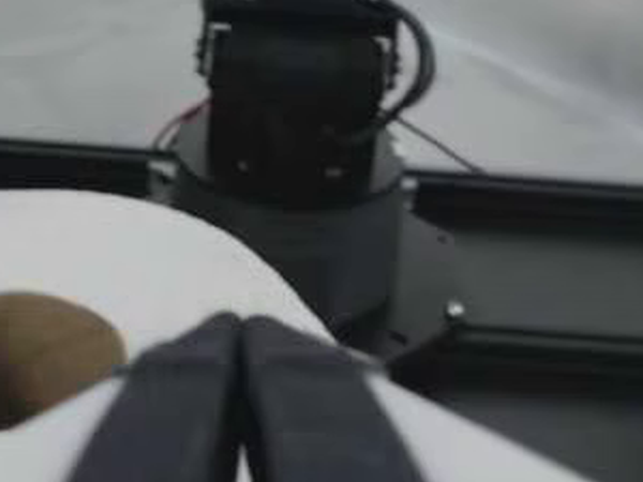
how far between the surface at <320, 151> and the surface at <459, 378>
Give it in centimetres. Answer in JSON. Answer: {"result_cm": 12.9}
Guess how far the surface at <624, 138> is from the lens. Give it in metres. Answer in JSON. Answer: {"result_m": 0.848}
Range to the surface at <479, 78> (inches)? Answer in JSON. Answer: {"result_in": 32.9}
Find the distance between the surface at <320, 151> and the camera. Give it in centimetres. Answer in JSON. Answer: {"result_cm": 61.1}
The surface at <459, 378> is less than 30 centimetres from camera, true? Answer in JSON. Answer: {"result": false}
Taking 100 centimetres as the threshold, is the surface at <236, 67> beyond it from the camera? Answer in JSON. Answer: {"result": false}
